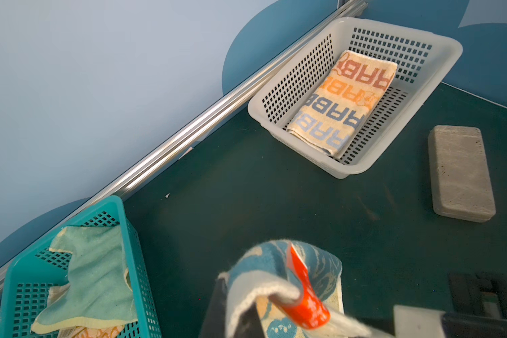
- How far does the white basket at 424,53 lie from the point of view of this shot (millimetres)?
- Roughly 455 mm.
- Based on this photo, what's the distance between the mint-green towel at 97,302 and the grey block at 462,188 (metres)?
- About 0.66 m.
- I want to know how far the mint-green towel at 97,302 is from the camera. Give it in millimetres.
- Estimated at 418 mm.
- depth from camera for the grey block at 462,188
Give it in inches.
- The depth is 14 in.
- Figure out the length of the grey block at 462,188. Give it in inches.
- Estimated 6 in.
